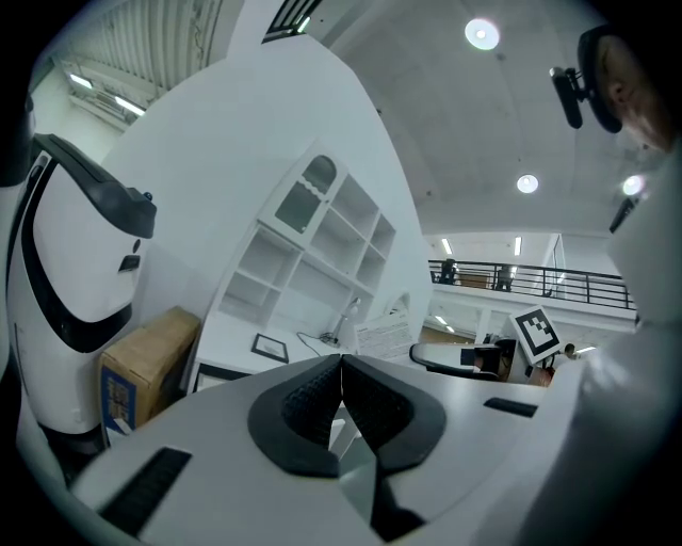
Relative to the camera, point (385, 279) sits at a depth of 1.72 m.
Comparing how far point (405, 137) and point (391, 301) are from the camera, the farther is point (405, 137).
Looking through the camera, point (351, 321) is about 1.26 m away.
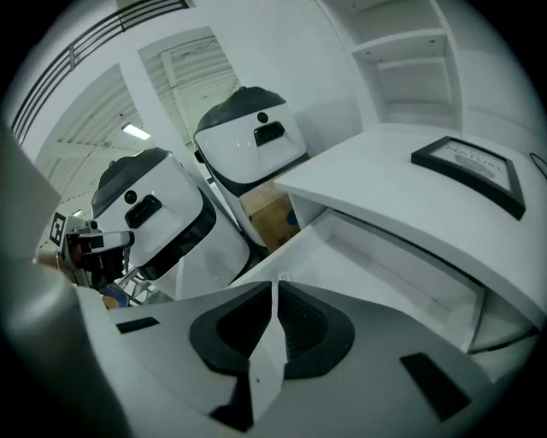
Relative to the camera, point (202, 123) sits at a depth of 0.48 m.
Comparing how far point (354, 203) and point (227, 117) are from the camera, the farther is point (227, 117).
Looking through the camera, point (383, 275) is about 0.19 m away.
